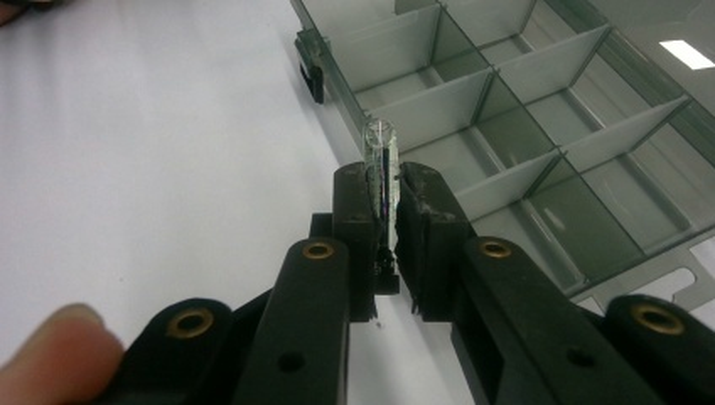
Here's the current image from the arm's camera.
**Question:** Estimate the camera's range to the small shiny cylinder at (x=381, y=152).
**Answer:** 9.4 centimeters

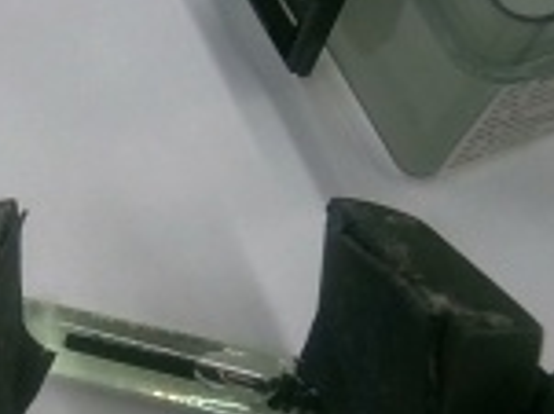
**Question:** Estimate the camera's range to the point at (x=262, y=316).
**Answer:** 12.7 centimeters

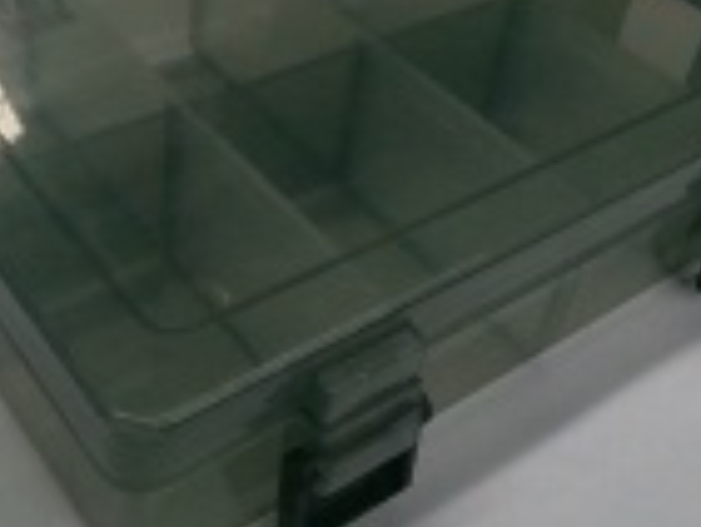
**Question:** Estimate the camera's range to the box at (x=325, y=151).
**Answer:** 24.4 centimeters

